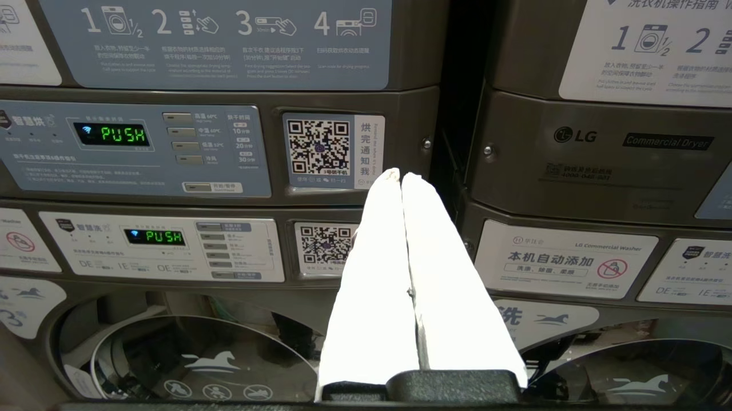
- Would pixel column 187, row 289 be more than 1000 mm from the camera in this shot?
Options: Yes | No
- No
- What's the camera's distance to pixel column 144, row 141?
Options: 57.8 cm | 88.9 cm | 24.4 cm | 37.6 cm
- 37.6 cm
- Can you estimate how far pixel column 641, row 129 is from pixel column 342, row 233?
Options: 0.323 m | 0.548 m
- 0.323 m
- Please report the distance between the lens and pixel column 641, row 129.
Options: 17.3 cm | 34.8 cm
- 34.8 cm
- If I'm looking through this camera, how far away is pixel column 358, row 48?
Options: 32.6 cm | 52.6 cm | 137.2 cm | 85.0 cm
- 32.6 cm
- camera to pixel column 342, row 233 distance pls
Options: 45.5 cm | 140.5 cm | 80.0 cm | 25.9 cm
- 45.5 cm
